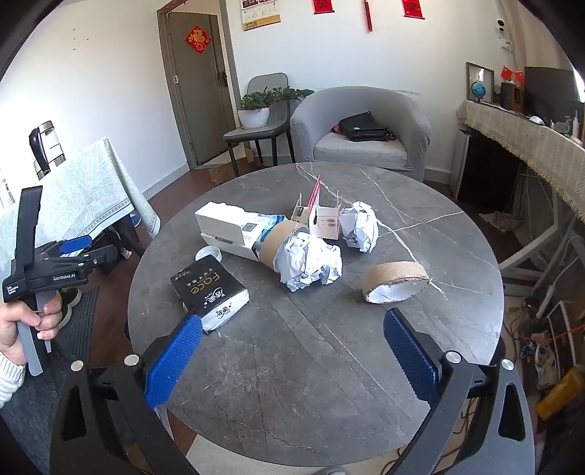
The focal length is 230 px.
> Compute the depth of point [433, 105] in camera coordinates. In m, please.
1.095 m
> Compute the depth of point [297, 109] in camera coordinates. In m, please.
1.009 m
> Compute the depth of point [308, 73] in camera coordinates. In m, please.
1.271 m
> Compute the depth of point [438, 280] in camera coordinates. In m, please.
0.188 m
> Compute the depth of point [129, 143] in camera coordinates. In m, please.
1.499 m
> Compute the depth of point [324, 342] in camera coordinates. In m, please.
0.163 m
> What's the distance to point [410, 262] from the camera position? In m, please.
0.170 m
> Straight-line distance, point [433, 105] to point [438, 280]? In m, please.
1.588 m
